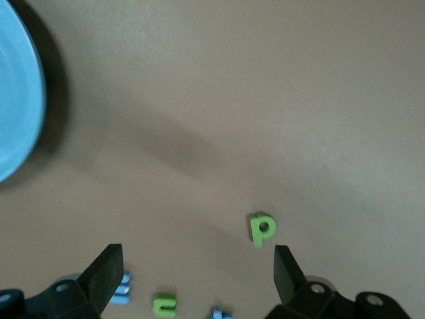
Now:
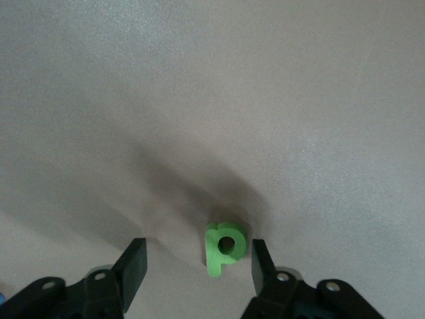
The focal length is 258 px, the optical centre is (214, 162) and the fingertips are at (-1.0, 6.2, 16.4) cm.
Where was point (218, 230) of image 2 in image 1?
[258, 218]
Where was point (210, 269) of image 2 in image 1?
[255, 243]
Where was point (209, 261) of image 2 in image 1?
[254, 238]
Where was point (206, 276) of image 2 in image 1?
[253, 247]
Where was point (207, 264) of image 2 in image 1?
[253, 240]
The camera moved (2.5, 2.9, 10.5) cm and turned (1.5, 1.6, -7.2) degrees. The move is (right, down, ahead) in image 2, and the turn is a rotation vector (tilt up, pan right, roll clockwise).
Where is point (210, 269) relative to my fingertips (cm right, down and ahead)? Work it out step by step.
Same point in image 1: (255, 243)
Lens distortion: small
With the camera's turn undone = (255, 243) rotated by (-1.5, -1.6, 7.2) degrees = (237, 254)
Parallax in x = 237 - 210 = 27 px
Pixels from centre = 237 - 214 = 23 px
Depth = (focal length * move right - pixels from centre * move ahead) / parallax = (258 * 2.5 - 23 * 10.5) / 27 = (645 - 241.5) / 27 = 403.5 / 27 = 14.9 cm
Right of the camera = (x - centre x) * depth / focal length = (210 - 214) * 14.9 / 258 = -0.2 cm
Down from the camera = (y - centre y) * depth / focal length = (269 - 162) * 14.9 / 258 = 6.2 cm
From the fingertips = (right, down, depth) - fingertips = (-0.2, 6.2, 14.9) - (-1.0, 6.2, 16.4) = (0.8, 0.0, -1.5) cm
Would closing now pinch that exact spot? yes
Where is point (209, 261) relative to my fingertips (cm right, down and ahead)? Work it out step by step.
Same point in image 1: (254, 238)
Lens distortion: small
With the camera's turn undone = (254, 238) rotated by (-1.5, -1.6, 7.2) degrees = (237, 249)
Parallax in x = 237 - 209 = 28 px
Pixels from centre = 237 - 214 = 23 px
Depth = (focal length * move right - pixels from centre * move ahead) / parallax = (258 * 2.5 - 23 * 10.5) / 28 = (645 - 241.5) / 28 = 403.5 / 28 = 14.4 cm
Right of the camera = (x - centre x) * depth / focal length = (209 - 214) * 14.4 / 258 = -0.3 cm
Down from the camera = (y - centre y) * depth / focal length = (261 - 162) * 14.4 / 258 = 5.5 cm
From the fingertips = (right, down, depth) - fingertips = (-0.3, 5.5, 14.4) - (-1.0, 6.2, 16.4) = (0.7, -0.7, -2.0) cm
Would closing now pinch that exact spot? yes
